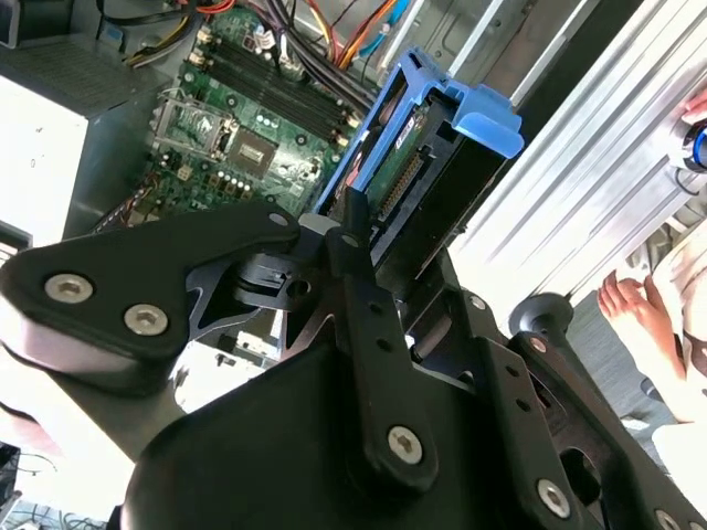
- In terms of distance from the camera, does the surface at 546,39 exceed the disk at 414,155? Yes or no?
= Yes.
- Is the surface at 314,285 less than 6.5 inches from the camera? Yes or no?
= Yes.
- Tell me which of the surface at 152,396 and the surface at 145,94 is more distant from the lens.
= surface at 145,94
- Note to self: check how much farther the surface at 600,92 is from the camera than the surface at 563,443. Report lengths in inches.
= 12.5
- Find the depth of the surface at 196,173. Report lengths in inches.
= 18.1
- If you stretched a string from the surface at 600,92 straight to the disk at 414,155, how long would it be? Report lengths in inches.
= 15.3
- what's the real distance the surface at 314,285 to the surface at 152,396
Report lengths in inches.
= 2.1
